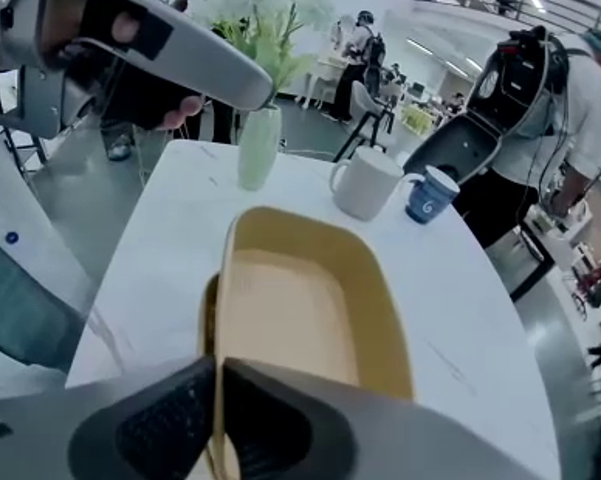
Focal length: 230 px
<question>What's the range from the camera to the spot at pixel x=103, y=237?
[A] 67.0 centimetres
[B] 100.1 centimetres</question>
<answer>[B]</answer>
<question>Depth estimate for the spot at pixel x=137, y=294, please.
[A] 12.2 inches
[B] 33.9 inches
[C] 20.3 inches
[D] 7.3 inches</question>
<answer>[D]</answer>
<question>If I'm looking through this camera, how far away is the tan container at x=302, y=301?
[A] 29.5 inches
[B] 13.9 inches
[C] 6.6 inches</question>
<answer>[C]</answer>
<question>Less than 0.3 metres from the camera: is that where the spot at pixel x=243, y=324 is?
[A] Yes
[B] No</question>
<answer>[A]</answer>
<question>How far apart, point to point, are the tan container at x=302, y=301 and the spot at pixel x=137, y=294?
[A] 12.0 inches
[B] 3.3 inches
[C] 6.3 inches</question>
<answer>[C]</answer>
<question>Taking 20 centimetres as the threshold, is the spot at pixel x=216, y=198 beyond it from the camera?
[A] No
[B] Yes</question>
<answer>[B]</answer>
